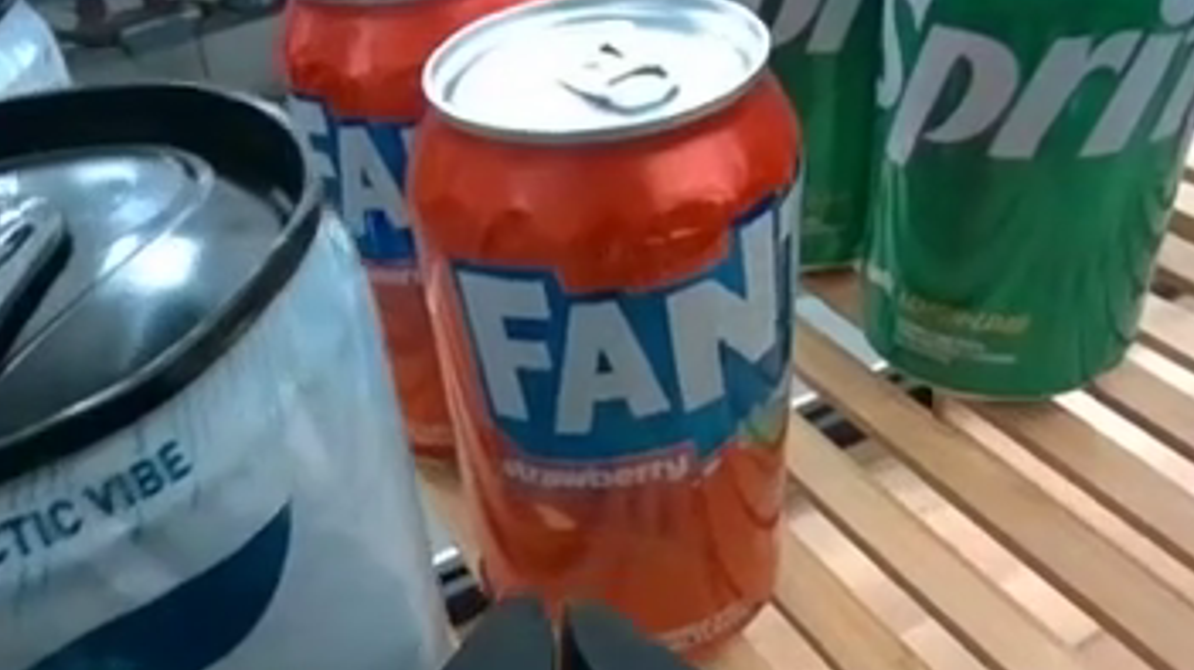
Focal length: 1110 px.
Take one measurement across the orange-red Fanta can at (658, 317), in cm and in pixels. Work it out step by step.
Physical size ≈ 5.9 cm
Edges: (433, 317), (790, 317)
Size in pixels = 790 - 433 = 357 px
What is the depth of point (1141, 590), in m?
0.228
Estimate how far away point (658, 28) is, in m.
0.178
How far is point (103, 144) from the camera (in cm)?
9.8
